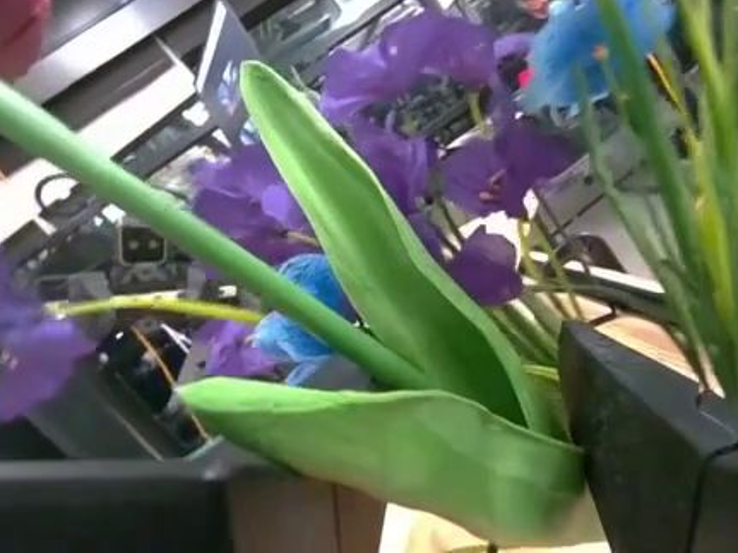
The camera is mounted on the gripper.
- sideways offset the green stalk located at (53, 141) vs gripper
In mm, please.
- Roughly 67 mm left for the green stalk located at (53, 141).
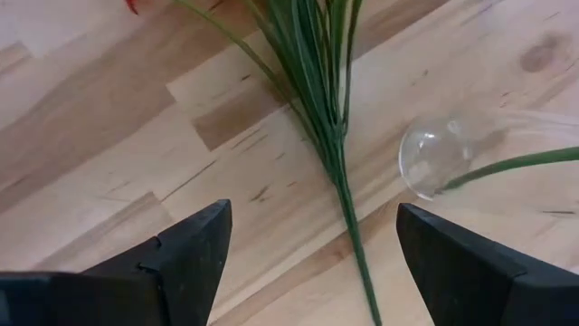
- sideways offset the stem located at (565, 157) vs gripper
In mm, please.
- Roughly 193 mm right for the stem located at (565, 157).
